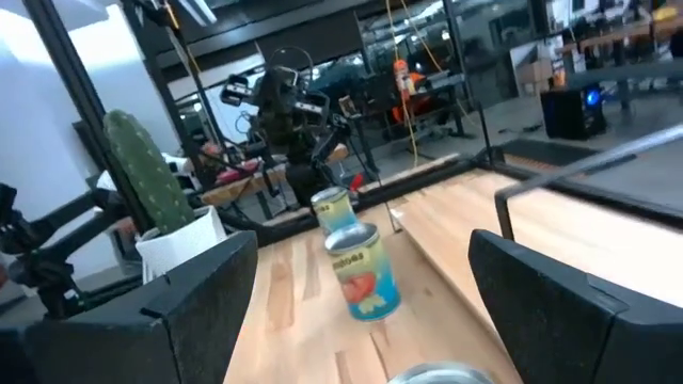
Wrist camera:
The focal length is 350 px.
**Question:** Approach-axis distance from fingertips to the tomato can seen at [363, 271], please.
**Answer:** Something like 0.228 m.

